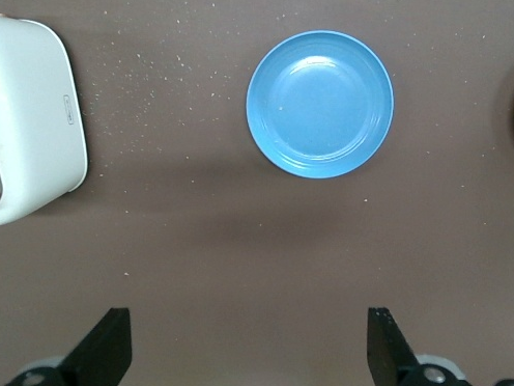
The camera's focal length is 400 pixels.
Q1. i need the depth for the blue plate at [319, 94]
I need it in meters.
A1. 0.555 meters

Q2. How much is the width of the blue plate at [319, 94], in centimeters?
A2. 19.9 centimeters

